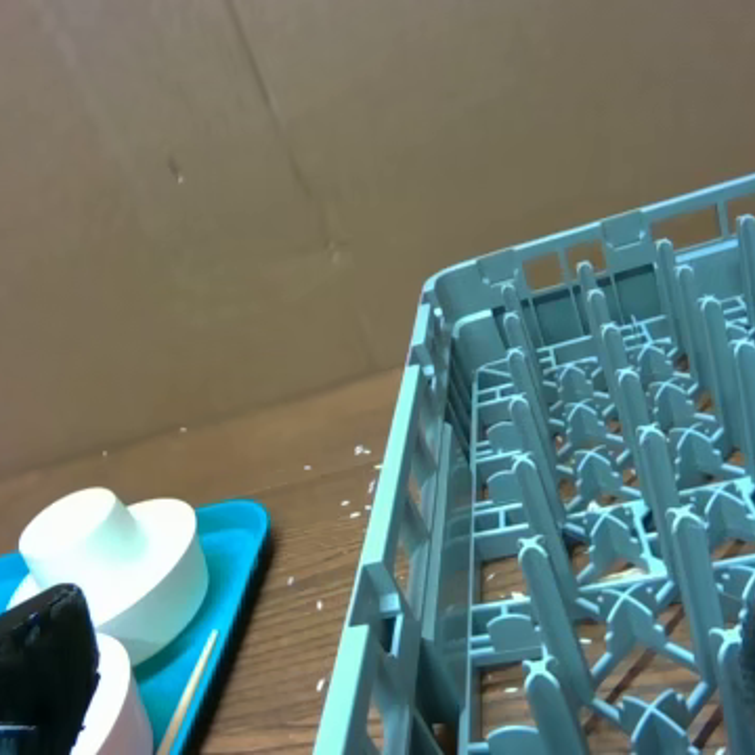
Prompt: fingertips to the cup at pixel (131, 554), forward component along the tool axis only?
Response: Approx. 23.9 centimeters

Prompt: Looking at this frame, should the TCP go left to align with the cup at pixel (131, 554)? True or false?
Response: True

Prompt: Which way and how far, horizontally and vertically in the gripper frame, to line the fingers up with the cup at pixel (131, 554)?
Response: Left: 16.5 centimeters / down: 18.5 centimeters

